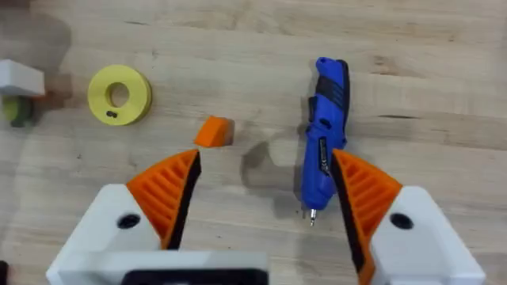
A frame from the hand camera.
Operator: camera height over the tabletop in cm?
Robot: The camera is at 41.7 cm.
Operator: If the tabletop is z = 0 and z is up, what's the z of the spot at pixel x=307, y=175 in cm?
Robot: It's 3.6 cm up.
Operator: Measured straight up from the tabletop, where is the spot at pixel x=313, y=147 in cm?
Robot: Its height is 3.8 cm.
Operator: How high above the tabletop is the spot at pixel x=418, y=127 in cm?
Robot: Its height is 0.0 cm.
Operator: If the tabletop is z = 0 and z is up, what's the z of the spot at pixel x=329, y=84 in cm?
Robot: Its height is 3.5 cm.
